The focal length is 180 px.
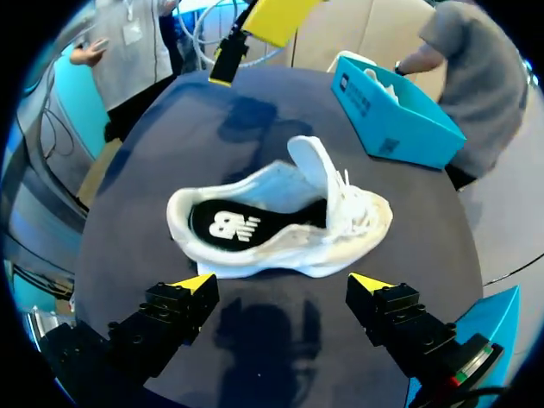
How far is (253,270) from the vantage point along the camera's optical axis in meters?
0.21

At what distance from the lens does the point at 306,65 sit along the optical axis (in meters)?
1.46

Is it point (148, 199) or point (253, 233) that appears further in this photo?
point (148, 199)

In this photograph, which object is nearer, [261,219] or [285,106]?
[261,219]

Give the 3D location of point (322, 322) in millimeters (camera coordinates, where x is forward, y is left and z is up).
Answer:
(194, -65, -154)

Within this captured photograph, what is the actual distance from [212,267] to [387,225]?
0.23m

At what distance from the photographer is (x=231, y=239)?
0.18 m

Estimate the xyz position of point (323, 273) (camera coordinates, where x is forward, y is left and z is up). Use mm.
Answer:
(214, -66, -88)

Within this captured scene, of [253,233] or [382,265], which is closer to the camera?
[253,233]

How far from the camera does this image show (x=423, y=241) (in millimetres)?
253

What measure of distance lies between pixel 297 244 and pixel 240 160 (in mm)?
224

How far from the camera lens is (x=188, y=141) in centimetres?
35.7

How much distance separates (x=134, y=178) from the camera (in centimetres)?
30.4

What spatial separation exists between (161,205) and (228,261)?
19.6 cm

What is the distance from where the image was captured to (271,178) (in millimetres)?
195

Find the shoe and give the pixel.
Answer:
[280, 224]

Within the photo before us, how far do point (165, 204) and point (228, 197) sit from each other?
0.515 feet

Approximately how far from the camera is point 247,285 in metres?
0.22
